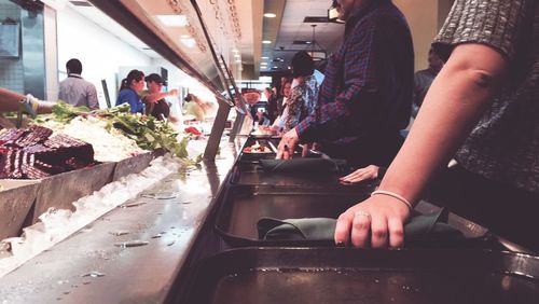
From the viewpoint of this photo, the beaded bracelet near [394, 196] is 993 millimeters away.
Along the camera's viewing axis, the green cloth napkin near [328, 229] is 936 millimeters out.
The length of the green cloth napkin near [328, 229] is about 270 millimeters.
